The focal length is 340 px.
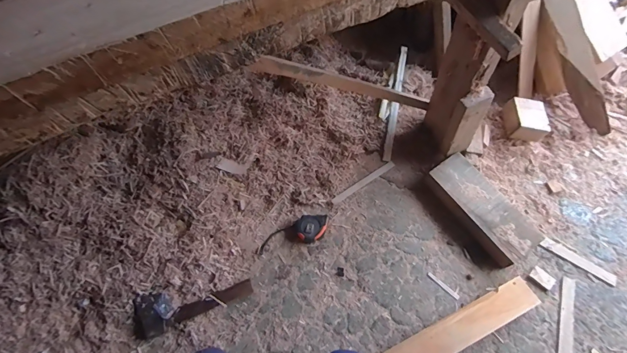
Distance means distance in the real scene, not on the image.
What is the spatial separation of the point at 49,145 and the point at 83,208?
0.542 feet

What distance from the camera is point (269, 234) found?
0.94 meters

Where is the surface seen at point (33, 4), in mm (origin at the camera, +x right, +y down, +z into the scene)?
(-304, -186, 365)

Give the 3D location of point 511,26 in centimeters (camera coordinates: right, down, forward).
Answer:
(37.0, -28.0, 62.7)

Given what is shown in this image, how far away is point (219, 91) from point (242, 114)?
11.0 cm

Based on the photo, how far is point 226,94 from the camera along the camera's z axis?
101.3 cm

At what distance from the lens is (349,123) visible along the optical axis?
1054mm

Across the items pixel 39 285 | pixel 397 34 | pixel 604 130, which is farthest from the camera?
pixel 397 34

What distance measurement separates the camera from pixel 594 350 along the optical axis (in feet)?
2.51

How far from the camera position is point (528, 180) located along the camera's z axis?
976mm

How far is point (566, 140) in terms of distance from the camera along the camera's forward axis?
1.01 meters

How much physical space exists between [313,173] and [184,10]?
2.209 feet

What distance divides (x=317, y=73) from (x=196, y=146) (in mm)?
384

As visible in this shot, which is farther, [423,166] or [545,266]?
[423,166]

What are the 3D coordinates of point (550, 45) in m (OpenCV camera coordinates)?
(0.679, -0.376, 0.962)

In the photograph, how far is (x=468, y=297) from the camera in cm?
83.8

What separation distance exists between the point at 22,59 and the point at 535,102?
3.907 feet

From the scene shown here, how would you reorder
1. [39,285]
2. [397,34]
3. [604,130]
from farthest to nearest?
1. [397,34]
2. [604,130]
3. [39,285]

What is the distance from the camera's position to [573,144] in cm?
100.9

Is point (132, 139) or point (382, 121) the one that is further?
point (382, 121)

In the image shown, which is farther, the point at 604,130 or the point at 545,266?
the point at 604,130

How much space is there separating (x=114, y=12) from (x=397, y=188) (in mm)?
808

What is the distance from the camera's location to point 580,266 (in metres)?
0.86
